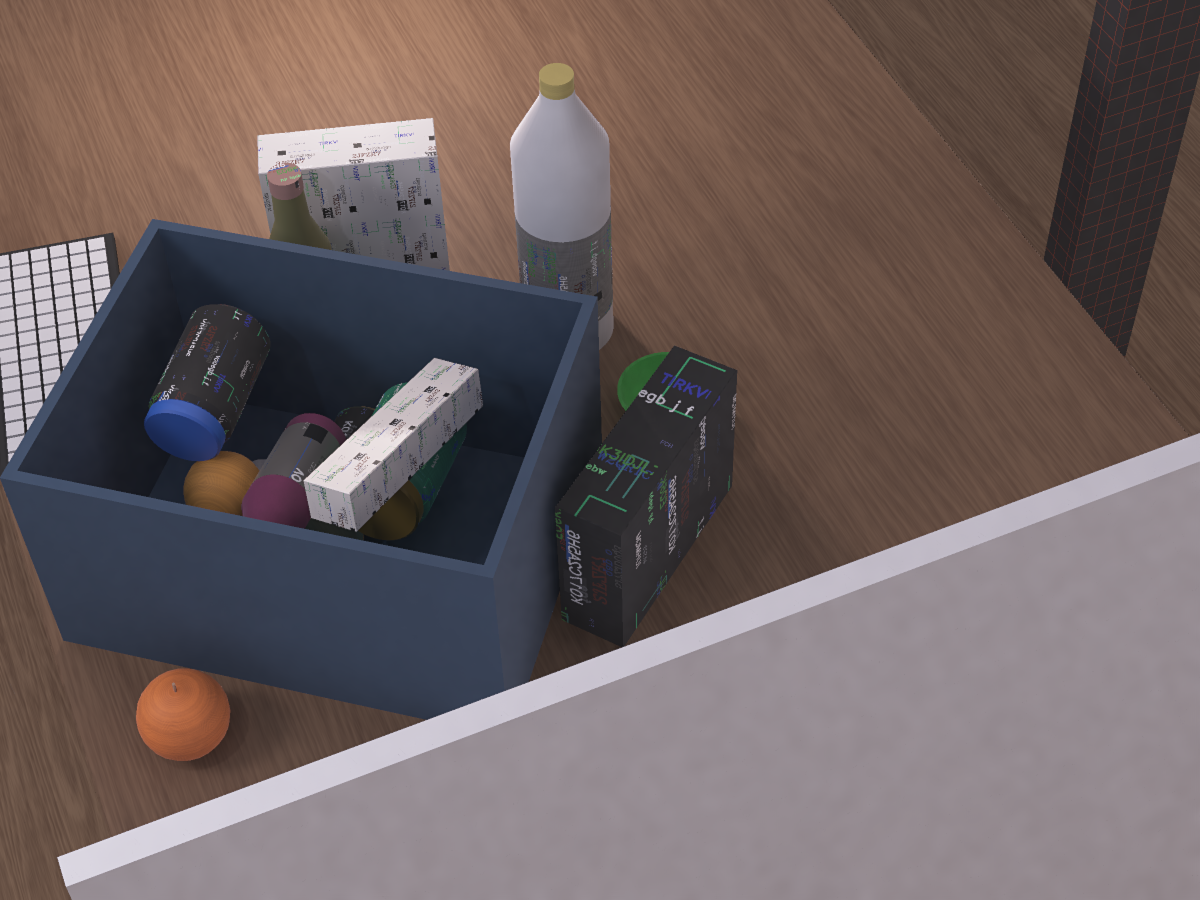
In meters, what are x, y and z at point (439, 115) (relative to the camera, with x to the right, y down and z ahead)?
(-0.172, -0.360, 2.165)

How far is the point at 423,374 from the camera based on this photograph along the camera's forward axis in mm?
1701

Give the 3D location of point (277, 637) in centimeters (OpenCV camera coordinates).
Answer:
(-26.2, 15.2, 163.3)

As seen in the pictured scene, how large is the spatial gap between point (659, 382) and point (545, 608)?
214 mm

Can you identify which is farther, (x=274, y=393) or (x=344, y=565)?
(x=274, y=393)

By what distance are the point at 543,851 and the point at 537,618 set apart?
1.291 ft

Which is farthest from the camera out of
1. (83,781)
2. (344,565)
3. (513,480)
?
(83,781)

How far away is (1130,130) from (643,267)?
1.012 meters

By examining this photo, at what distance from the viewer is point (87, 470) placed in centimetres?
169.1

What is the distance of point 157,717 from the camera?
1.604 meters

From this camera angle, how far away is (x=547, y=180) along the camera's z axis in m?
1.757

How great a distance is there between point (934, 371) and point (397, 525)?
1.806ft

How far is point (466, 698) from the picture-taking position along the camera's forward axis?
1628mm

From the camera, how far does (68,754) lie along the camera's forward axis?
273.9 centimetres

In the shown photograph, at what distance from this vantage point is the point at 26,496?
1.572m

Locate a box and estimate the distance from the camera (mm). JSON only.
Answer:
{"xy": [646, 495], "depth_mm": 1618}

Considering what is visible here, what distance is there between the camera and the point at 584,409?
171.1cm

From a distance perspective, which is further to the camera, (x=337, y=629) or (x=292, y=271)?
(x=292, y=271)
